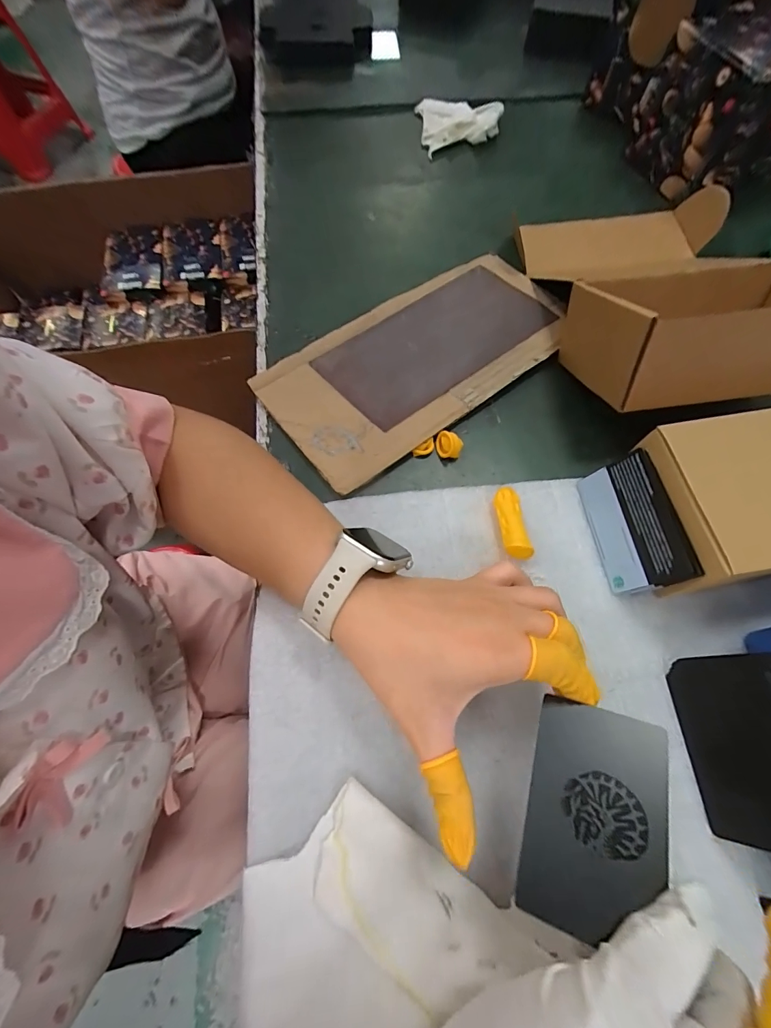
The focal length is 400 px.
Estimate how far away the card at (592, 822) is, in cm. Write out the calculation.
Opposite edges: (617, 713), (582, 942)
Physical size ~ 10.1 cm
Size in the image = sqrt((617 - 582)**2 + (942 - 713)**2) = 232 px
Distance = focal length * physical size / size in the image = 400 * 10.1 / 232 = 17.4 cm
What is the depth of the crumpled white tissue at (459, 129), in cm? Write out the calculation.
Opposite edges: (414, 111), (504, 111)
Physical size ~ 10.5 cm
Size in the image = 504 - 414 = 90 px
Distance = focal length * physical size / size in the image = 400 * 10.5 / 90 = 46.7 cm
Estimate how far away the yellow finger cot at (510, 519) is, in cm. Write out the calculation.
Opposite edges: (501, 486), (521, 560)
Physical size ~ 5.4 cm
Size in the image = sqrt((521 - 501)**2 + (560 - 486)**2) = 77 px
Distance = focal length * physical size / size in the image = 400 * 5.4 / 77 = 28.1 cm
